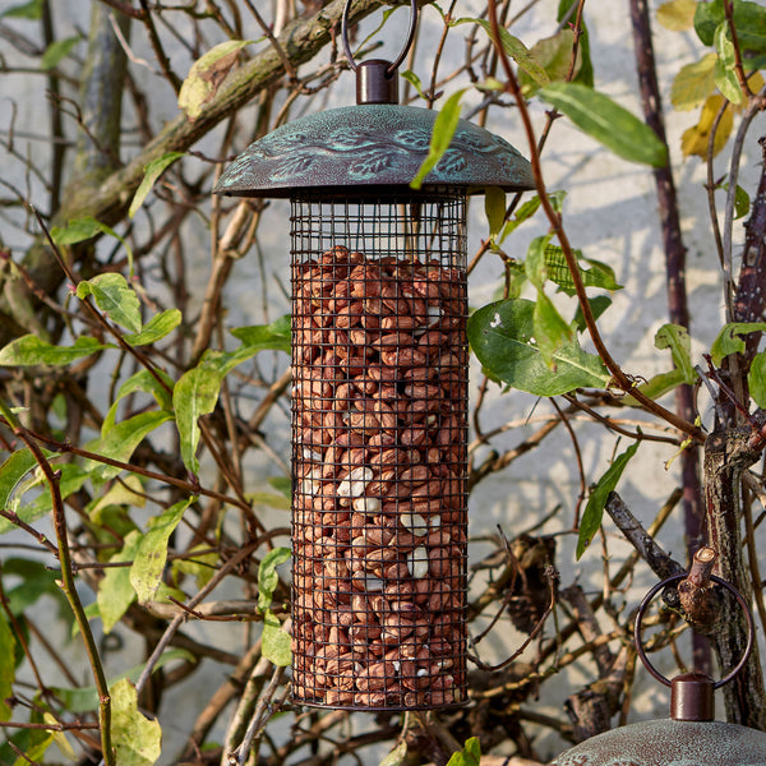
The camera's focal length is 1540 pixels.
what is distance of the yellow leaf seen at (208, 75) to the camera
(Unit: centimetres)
It's 84.4 centimetres away.
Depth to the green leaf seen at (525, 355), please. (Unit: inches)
It's 28.9 inches away.
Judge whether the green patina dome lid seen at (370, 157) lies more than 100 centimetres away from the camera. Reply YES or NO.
NO
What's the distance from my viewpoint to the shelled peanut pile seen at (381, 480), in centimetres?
75.2 centimetres from the camera.
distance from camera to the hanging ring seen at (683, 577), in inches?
Roughly 28.2 inches.
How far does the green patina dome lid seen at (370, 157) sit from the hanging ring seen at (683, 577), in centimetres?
24.2 centimetres or so.
